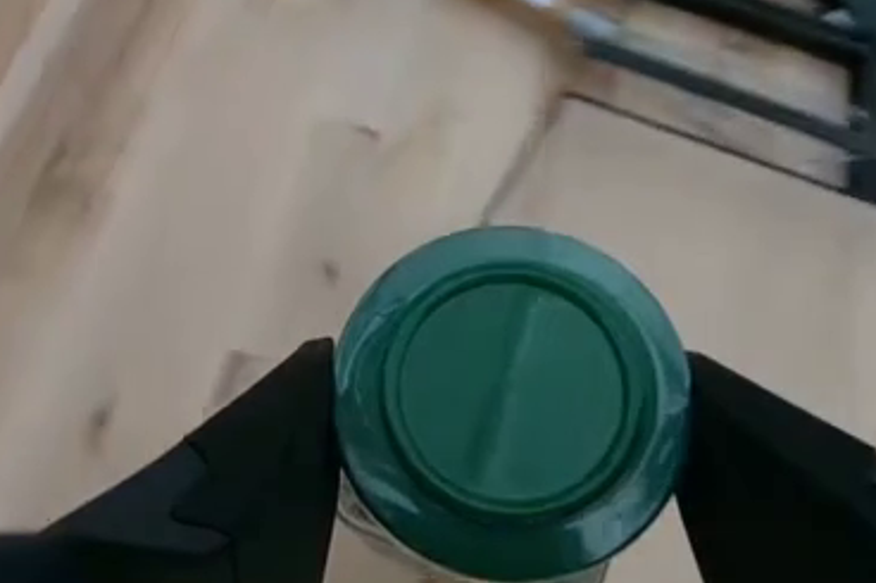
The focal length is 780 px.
The width across the round green lid works out to 44mm.
